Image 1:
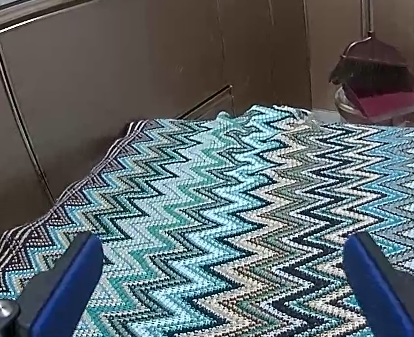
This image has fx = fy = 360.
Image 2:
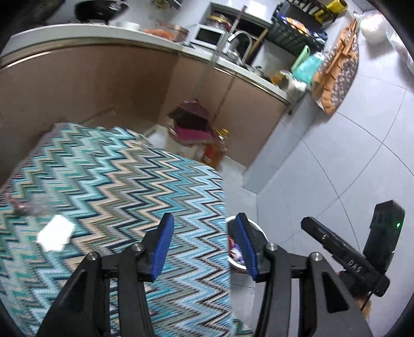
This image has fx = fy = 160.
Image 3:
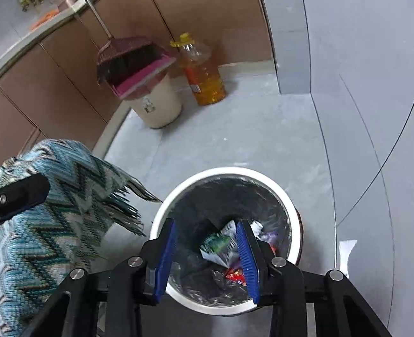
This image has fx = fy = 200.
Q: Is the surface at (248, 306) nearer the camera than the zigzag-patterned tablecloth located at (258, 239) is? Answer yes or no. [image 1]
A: Yes.
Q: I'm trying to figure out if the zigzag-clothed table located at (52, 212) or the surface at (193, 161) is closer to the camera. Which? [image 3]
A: The zigzag-clothed table located at (52, 212).
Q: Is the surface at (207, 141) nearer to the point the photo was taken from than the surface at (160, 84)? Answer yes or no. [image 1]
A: Yes.
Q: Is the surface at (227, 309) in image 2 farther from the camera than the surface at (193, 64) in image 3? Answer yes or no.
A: No.
